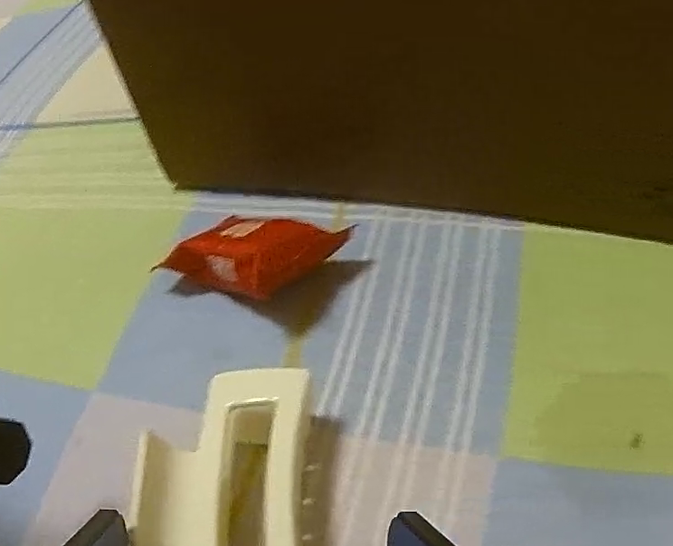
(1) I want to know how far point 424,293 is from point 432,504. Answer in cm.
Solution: 8.3 cm
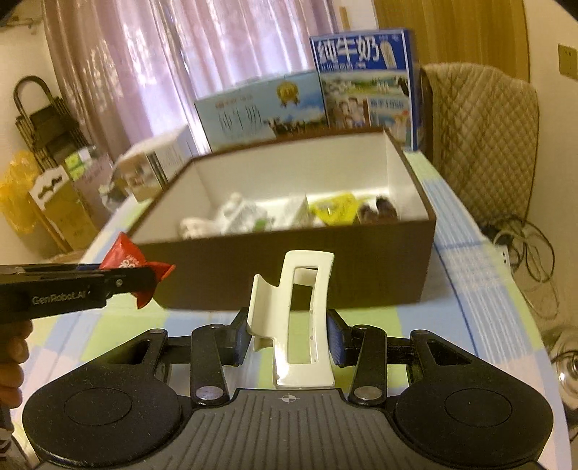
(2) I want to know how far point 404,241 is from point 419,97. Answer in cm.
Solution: 45.1 cm
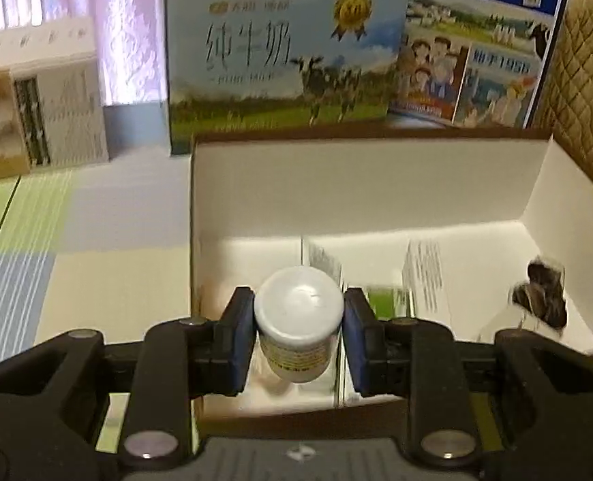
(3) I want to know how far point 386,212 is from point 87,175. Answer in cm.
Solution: 31.9 cm
